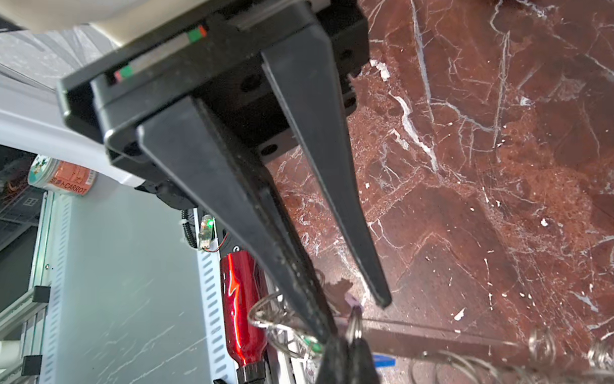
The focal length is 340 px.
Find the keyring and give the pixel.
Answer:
[457,381]

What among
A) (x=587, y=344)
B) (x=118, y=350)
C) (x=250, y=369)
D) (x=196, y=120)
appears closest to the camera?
(x=196, y=120)

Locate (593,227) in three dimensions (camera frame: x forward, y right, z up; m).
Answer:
(0.281, 0.254, -0.029)

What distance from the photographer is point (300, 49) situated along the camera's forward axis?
0.321 ft

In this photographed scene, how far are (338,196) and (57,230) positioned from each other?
888mm

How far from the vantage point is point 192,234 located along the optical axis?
56.2cm

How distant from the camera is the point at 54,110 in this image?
1.180 ft

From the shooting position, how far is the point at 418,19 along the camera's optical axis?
44.5cm

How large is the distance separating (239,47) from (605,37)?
40.4cm

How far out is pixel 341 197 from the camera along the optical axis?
100 millimetres

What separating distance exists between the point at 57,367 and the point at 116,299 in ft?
0.497

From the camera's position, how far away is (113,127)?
103 millimetres

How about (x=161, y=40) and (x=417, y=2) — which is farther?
(x=417, y=2)

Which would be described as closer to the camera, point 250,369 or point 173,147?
point 173,147

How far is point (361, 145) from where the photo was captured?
44.1 centimetres

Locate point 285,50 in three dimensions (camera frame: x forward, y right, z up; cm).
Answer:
(9.8, -0.6, 3.9)

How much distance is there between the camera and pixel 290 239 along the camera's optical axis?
0.128 m

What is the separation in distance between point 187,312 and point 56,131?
0.921 feet
